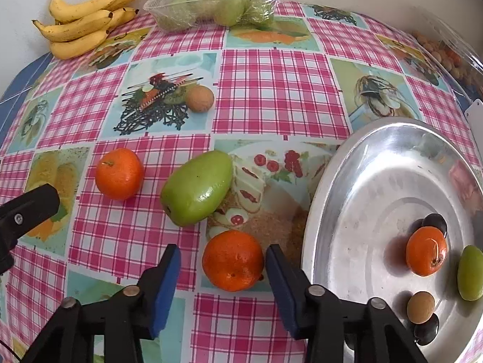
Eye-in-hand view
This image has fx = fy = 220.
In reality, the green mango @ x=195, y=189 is 3.5 centimetres wide.
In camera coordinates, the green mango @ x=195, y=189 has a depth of 12.9 centimetres.
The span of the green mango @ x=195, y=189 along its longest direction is 5.3 centimetres.
